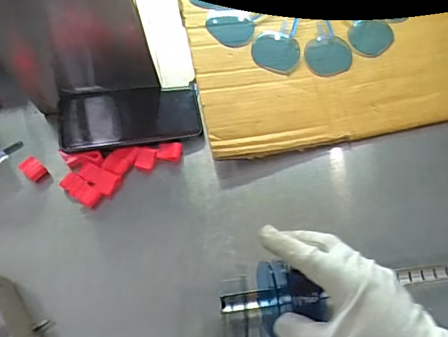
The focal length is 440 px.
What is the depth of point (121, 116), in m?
0.54
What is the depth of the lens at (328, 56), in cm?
60.8
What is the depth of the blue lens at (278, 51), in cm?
59.8
